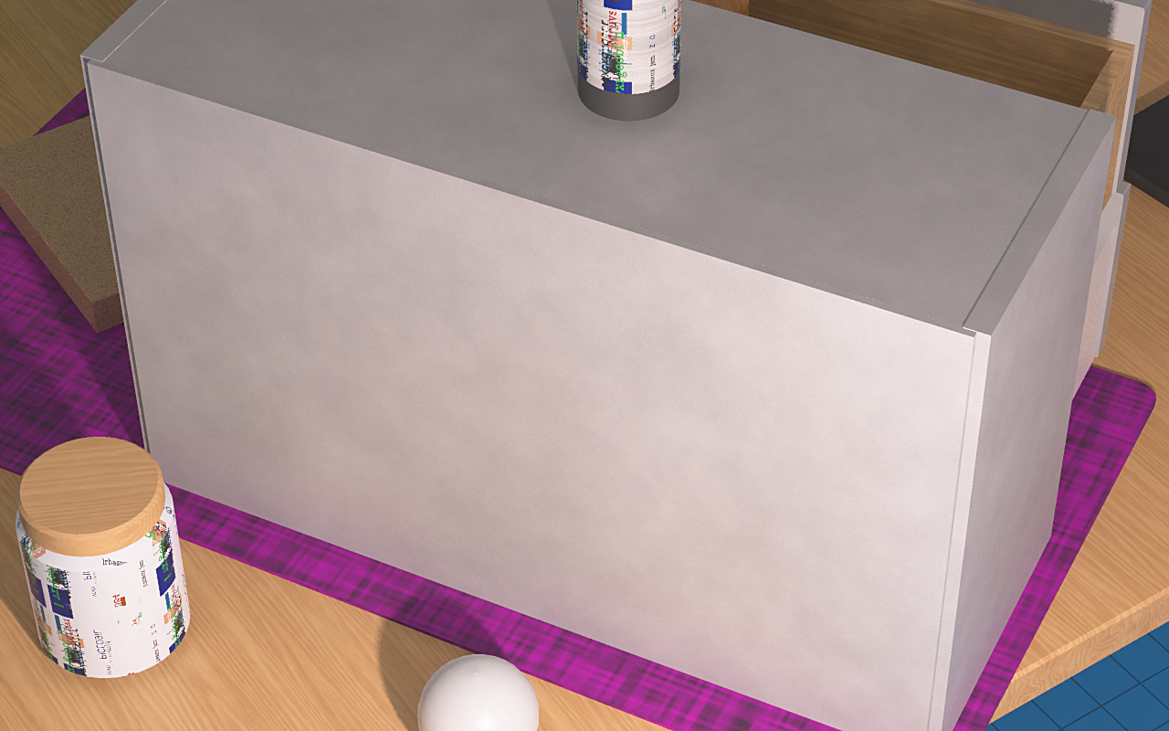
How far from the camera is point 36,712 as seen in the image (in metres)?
1.31

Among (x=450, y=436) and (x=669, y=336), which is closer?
(x=669, y=336)

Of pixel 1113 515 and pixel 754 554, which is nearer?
pixel 754 554

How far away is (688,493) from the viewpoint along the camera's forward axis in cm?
124.0

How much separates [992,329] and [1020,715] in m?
1.07

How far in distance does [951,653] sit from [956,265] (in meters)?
0.20

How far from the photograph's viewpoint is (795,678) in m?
1.29

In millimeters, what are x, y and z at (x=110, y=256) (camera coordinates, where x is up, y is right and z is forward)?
(61, -265, 1520)

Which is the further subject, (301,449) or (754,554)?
(301,449)

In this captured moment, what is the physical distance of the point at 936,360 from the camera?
1118 millimetres

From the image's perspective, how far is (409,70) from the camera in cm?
123.6

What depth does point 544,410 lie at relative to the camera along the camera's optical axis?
124.9 centimetres

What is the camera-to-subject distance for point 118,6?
1741 millimetres

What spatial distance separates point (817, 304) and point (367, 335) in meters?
0.24

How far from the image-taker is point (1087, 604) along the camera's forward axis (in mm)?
1357

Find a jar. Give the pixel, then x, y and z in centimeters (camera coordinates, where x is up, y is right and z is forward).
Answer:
(101,557), at (-9.0, -22.5, 126.9)

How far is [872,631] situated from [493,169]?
0.27 m

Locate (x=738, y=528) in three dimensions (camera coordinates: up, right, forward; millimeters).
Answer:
(-74, 70, 1239)
